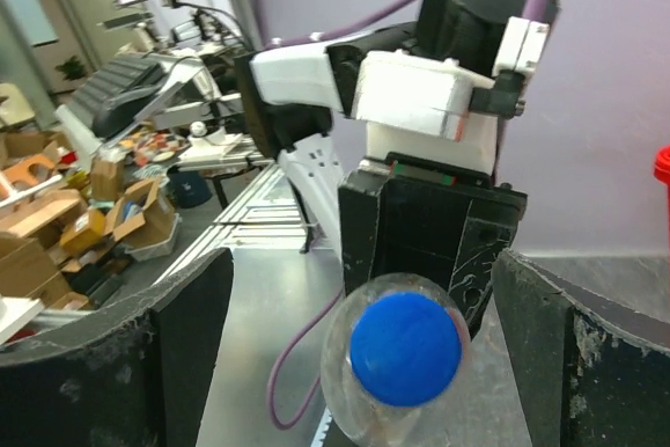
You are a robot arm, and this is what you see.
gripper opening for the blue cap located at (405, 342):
2.9 cm
